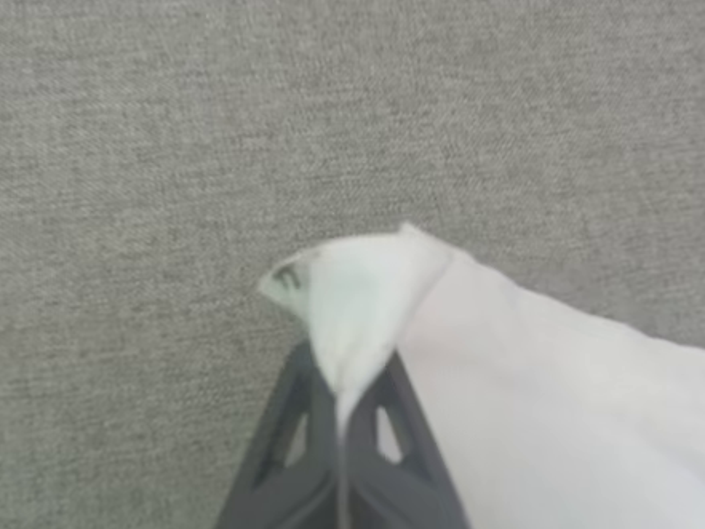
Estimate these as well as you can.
Q1. Camera-to-surface at 678,182 range in centimetres?
A1. ~18.8 cm

Q2. Estimate depth: the surface at 133,393. Use centimetres.
A2. ~15.5 cm

Q3. distance from the surface at 133,393 to the surface at 231,16 in centimetres?
A3. ~9.1 cm

Q4. What depth does the camera see the surface at 231,16 at in centimetres?
A4. ~18.8 cm

